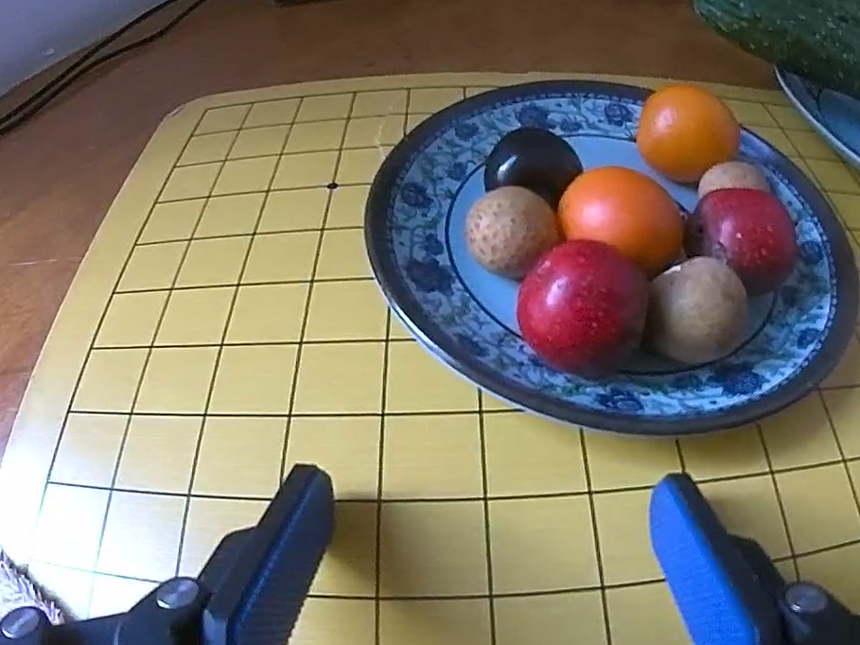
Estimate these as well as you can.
The real-world width of the fruit at (584, 300) is close to 1.1 in.
Weighing the fruit at (584, 300) against the blue-rimmed plate at (457, 308) for camera distance, the nearer is the fruit.
